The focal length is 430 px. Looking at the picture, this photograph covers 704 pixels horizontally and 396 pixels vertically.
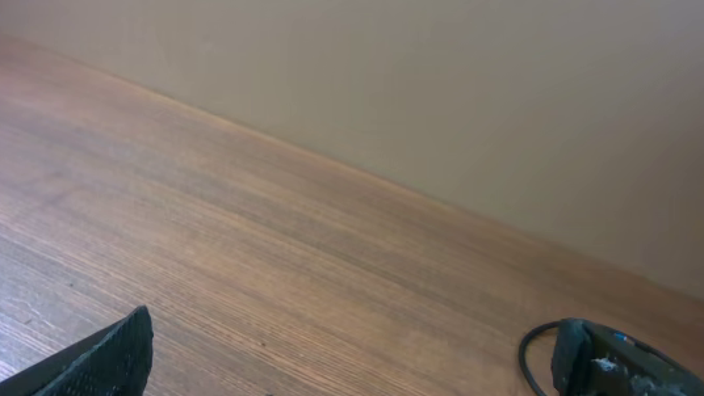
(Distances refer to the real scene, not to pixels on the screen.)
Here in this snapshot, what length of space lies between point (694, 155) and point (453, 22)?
34.6 centimetres

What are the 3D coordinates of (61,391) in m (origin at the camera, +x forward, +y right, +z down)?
(0.068, -0.046, 0.030)

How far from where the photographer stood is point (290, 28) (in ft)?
1.973

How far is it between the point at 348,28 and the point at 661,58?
39.0 cm

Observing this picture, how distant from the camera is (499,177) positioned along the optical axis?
1.965 ft

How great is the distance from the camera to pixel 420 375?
1.102ft

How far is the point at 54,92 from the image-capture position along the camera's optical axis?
59.4 cm

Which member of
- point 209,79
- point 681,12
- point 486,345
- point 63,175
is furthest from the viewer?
point 209,79

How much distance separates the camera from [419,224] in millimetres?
547

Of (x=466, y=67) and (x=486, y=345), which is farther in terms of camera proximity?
(x=466, y=67)

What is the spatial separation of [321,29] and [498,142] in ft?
0.961

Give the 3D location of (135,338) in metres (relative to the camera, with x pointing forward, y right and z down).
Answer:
(0.090, -0.045, 0.029)

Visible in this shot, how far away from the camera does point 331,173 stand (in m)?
0.605

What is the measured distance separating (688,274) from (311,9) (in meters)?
0.637

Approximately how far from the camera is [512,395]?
1.127 feet

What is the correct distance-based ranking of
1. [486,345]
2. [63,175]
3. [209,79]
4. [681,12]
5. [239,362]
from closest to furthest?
[239,362], [486,345], [63,175], [681,12], [209,79]

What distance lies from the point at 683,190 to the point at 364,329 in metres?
0.470

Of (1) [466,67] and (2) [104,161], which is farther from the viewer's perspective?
(1) [466,67]

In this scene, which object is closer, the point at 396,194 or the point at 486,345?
the point at 486,345

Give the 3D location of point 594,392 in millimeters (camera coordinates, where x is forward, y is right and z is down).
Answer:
(84, 48, 38)

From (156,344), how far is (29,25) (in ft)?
2.352

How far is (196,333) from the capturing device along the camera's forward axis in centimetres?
31.5

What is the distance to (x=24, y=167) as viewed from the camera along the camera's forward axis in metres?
0.430
